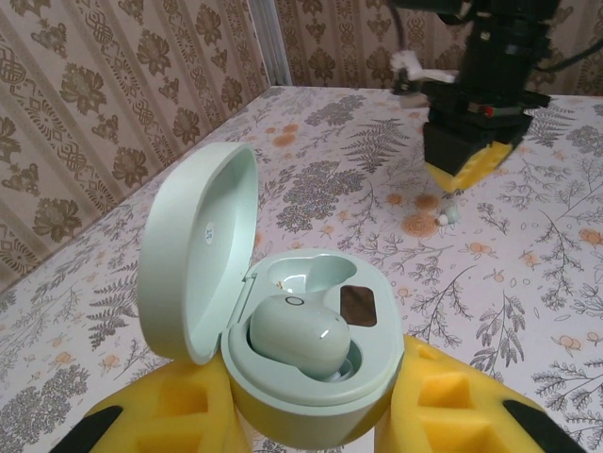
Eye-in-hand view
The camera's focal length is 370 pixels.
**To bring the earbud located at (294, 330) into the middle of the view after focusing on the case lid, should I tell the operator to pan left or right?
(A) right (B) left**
A

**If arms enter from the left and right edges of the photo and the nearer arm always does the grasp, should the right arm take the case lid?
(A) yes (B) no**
B

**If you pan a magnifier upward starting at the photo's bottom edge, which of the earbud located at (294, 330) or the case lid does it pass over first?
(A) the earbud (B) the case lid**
A

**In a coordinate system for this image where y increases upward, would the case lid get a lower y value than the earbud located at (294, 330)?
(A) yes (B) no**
B

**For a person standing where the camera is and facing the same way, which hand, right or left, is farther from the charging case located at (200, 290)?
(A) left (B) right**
B

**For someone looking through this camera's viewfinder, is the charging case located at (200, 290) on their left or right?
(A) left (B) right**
A

